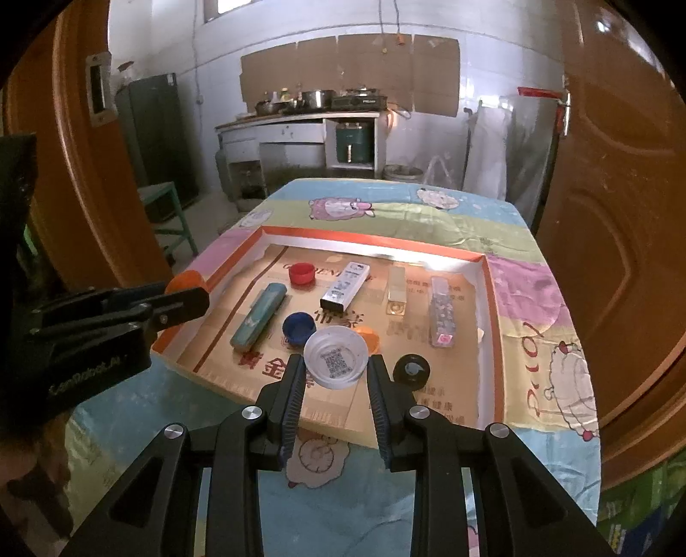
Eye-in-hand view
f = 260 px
What's farther from the viewpoint: the point at column 350, row 278 or the point at column 318, row 82? Answer in JSON.
Answer:
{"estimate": "point at column 318, row 82"}
Given 3.8 centimetres, is the point at column 384, row 421 nearer the camera than that? Answer in JSON.
Answer:
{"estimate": false}
Is the point at column 511, row 181 set back farther from the camera than the point at column 380, row 312? Answer in JSON.
Answer:
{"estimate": true}
